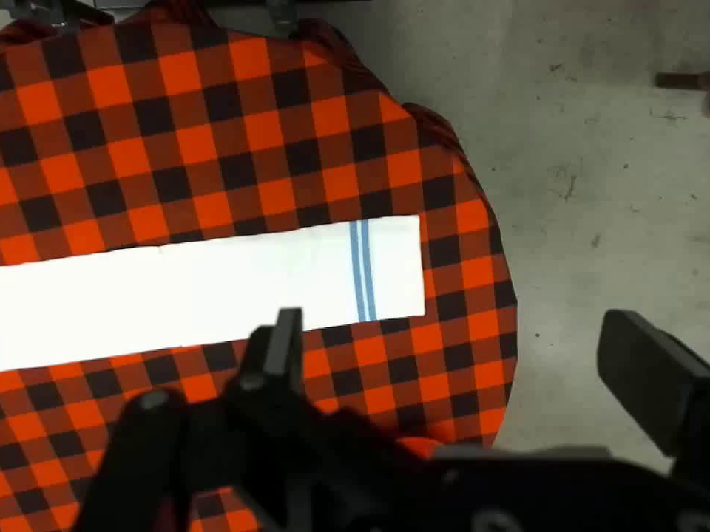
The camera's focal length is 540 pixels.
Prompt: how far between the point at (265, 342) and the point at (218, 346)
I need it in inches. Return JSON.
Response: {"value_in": 24.1}

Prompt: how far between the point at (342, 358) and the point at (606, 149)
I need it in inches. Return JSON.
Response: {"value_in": 42.0}

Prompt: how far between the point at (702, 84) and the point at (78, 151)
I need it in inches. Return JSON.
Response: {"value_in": 51.1}

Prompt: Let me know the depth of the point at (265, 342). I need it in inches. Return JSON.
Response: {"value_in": 5.5}

